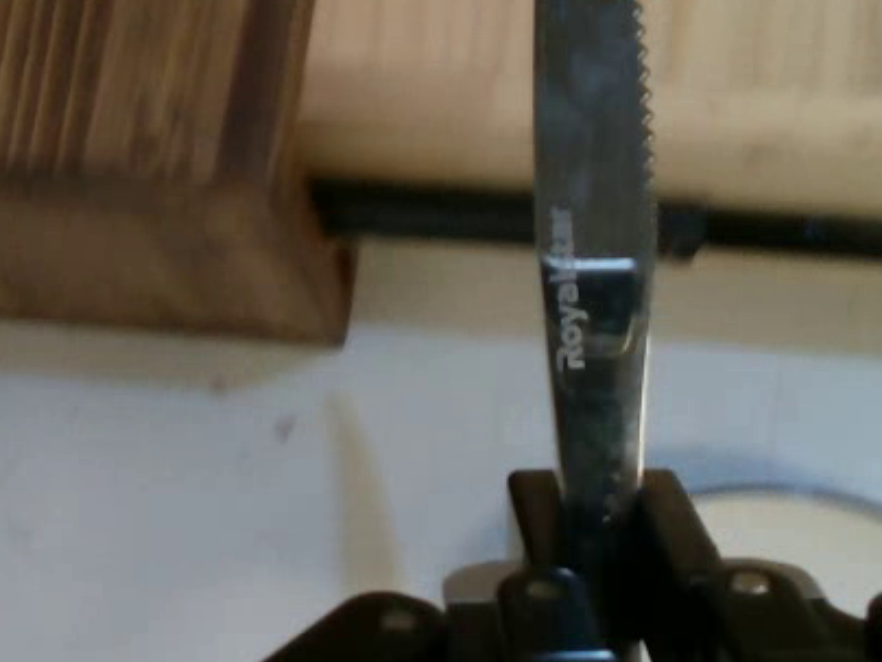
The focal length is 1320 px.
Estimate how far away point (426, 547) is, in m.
0.42
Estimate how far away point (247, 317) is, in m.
0.43
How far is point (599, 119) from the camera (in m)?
0.15
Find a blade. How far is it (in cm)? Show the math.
Location: (592, 193)
Edges: (534, 180), (648, 174)
Apparent size = √((648 - 534)² + (180 - 174)²) = 114 px
Real size ≈ 1.3 cm
Depth = focal length · real size / apparent size = 1320 · 1.3 / 114 = 15.1 cm
